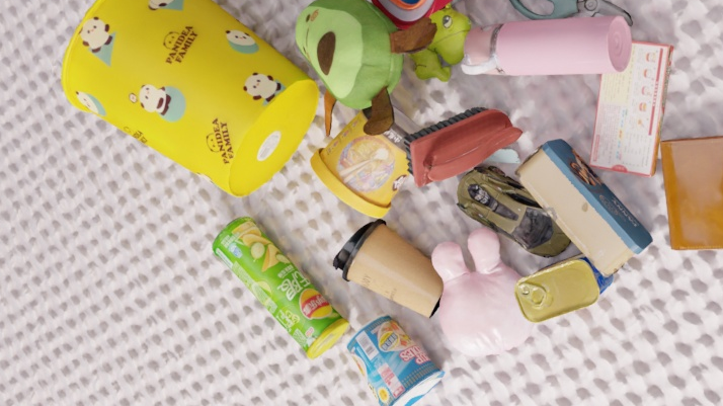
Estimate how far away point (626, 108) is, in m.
1.08
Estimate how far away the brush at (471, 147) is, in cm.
112.6
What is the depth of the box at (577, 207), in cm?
109.7
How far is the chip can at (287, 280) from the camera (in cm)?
128.2
